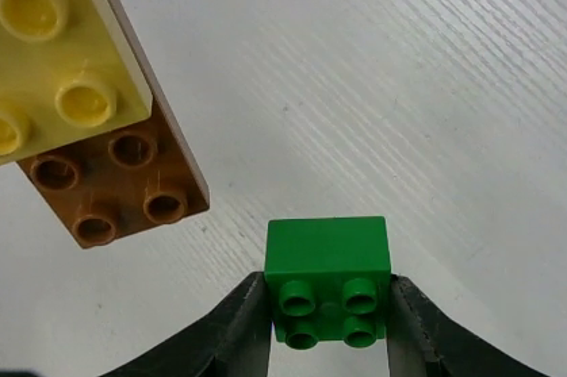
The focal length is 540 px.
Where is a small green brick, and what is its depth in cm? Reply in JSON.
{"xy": [328, 264], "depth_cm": 13.4}
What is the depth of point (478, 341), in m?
0.09
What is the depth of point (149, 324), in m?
0.26
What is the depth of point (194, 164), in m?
0.12
